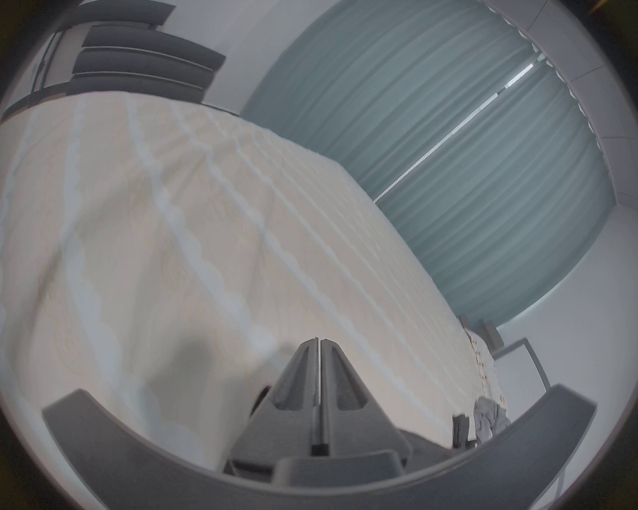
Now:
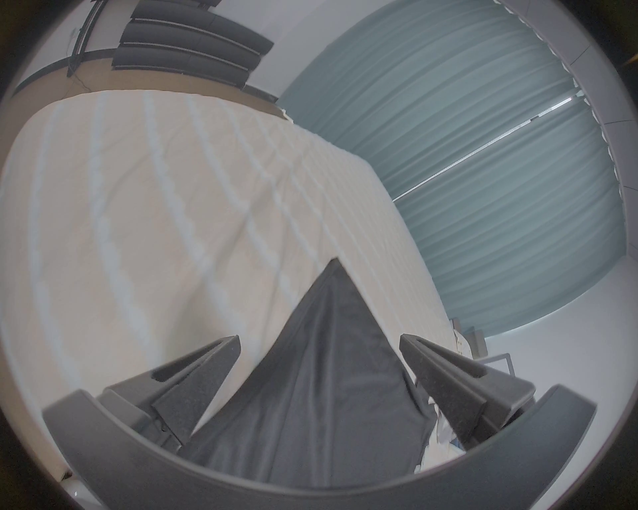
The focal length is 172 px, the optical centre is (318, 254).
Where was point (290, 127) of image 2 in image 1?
[227, 117]
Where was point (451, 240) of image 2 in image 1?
[443, 233]
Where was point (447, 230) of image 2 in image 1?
[436, 223]
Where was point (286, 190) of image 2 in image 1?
[187, 184]
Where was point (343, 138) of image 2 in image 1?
[310, 145]
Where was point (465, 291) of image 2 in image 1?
[466, 283]
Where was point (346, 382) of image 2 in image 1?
out of view
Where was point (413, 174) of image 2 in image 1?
[390, 169]
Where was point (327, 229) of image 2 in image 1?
[275, 243]
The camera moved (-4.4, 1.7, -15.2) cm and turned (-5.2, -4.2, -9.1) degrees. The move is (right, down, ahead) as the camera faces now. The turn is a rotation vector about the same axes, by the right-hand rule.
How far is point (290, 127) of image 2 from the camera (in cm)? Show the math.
In image 1: (227, 117)
Lens distortion: too large to triangulate
Depth ≈ 41.6 cm
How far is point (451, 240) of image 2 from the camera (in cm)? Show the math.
In image 1: (443, 233)
Lens distortion: too large to triangulate
Depth ≈ 118.4 cm
